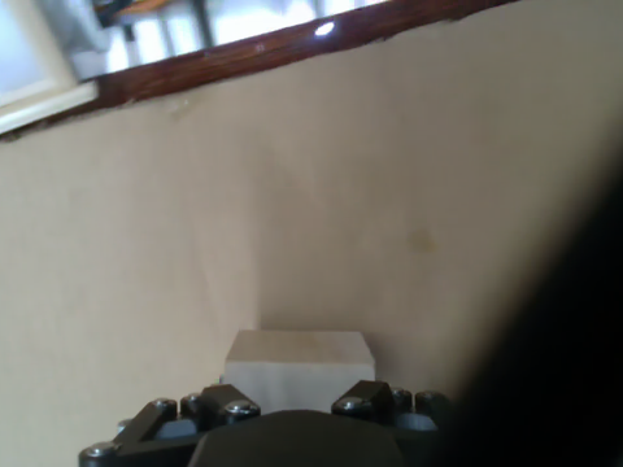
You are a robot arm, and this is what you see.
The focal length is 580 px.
(1) How far away does the spot at pixel (101, 132) sit from the point where this was shot in cm?
Solution: roughly 30.1cm
(2) Where along the depth axis is the spot at pixel (314, 68), counting from the camera in cm?
Solution: roughly 29.9cm
(3) what's the real distance the spot at pixel (544, 324) to the spot at pixel (130, 64)
Answer in cm.
Solution: roughly 25.0cm
(4) How far away does the spot at pixel (123, 199) sit from the point where this was shot in cm?
Solution: roughly 30.1cm
(5) What's the depth of the spot at pixel (544, 324) in this frame in cm?
Solution: roughly 29.8cm
(6) Distance, the spot at pixel (101, 132) to the spot at pixel (123, 199) in cm?
Solution: roughly 3.6cm
(7) What's the straight distance from the spot at pixel (557, 173) over to the spot at pixel (314, 68) in cm?
Solution: roughly 13.3cm
